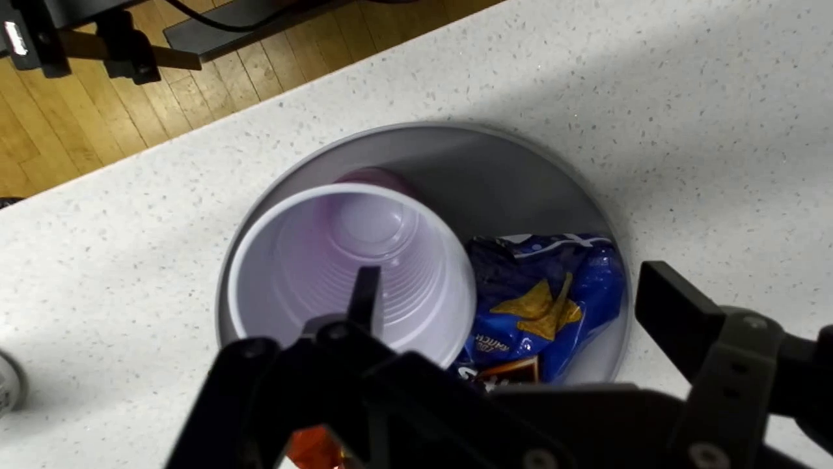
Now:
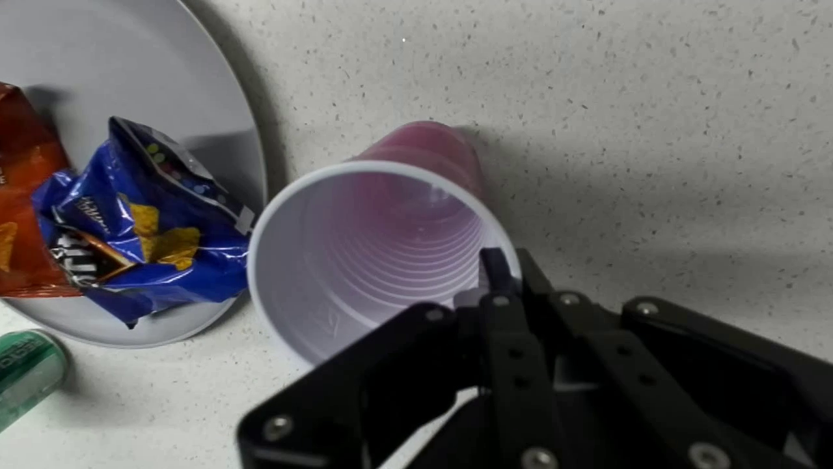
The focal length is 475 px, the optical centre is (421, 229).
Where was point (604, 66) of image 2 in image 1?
out of view
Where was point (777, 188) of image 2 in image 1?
out of view
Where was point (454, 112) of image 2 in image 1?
[779, 190]
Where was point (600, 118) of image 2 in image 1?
out of view
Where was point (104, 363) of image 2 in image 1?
out of view
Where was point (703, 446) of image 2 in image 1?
on the gripper
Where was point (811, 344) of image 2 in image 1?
out of view
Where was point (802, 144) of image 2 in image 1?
out of view
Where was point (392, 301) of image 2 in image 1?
out of view
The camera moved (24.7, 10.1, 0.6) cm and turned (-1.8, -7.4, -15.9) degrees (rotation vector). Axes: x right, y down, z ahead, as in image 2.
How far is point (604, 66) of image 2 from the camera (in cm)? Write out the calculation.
Same point in image 1: out of view, so can't triangulate
Depth by eye ≈ 24.7 cm
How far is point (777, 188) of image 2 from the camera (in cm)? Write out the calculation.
Same point in image 1: out of view, so can't triangulate
Depth by eye ≈ 25.3 cm
